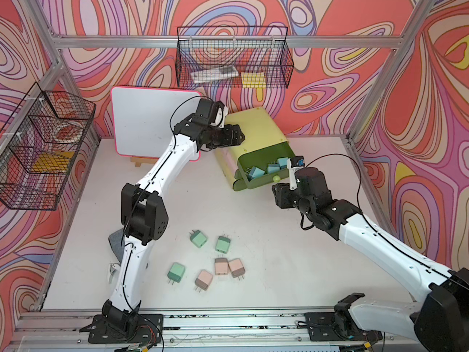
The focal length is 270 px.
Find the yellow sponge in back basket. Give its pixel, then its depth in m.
(257, 79), 0.928 m
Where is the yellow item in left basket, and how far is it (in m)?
(45, 161), 0.727 m
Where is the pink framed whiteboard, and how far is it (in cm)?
(144, 120), 104.1 cm
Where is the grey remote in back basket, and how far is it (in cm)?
(214, 73), 90.5 cm
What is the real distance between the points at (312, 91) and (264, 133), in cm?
32.4
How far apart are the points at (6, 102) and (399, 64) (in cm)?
125.6
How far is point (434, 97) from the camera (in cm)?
79.6
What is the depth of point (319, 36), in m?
0.915
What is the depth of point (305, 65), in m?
1.005
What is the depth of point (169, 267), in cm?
85.2
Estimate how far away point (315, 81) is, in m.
1.057
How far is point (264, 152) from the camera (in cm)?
89.9
